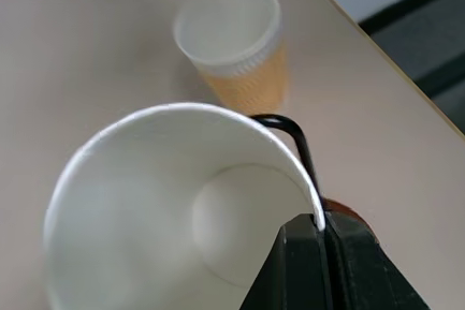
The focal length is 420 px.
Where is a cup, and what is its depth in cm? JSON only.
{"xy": [227, 30], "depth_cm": 30.4}
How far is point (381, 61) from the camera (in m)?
0.34
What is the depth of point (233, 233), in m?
0.16
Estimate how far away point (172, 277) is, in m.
0.15
